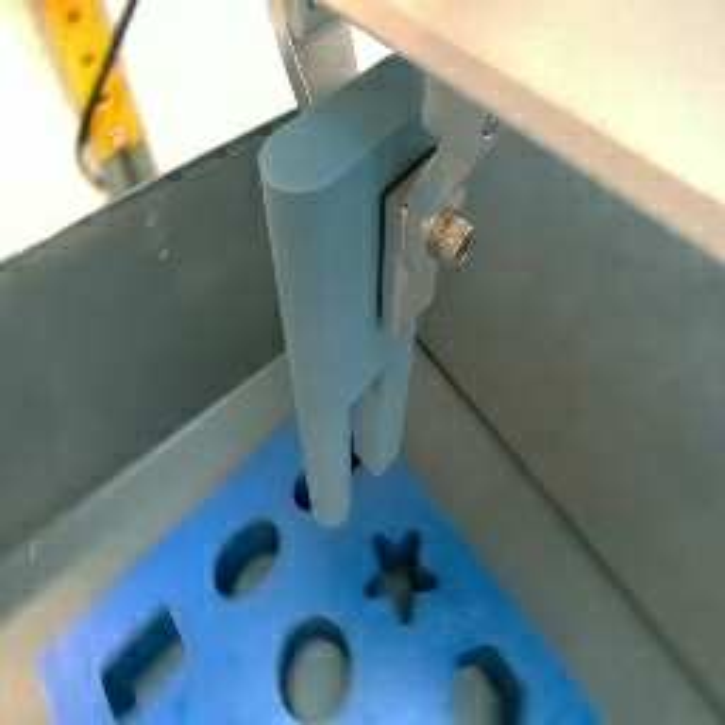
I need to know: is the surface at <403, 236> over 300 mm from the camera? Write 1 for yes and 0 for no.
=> 0
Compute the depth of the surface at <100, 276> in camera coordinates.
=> 303 mm.
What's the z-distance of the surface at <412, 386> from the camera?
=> 403 mm.
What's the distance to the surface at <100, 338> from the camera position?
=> 318 mm.
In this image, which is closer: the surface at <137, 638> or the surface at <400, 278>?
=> The surface at <400, 278>.
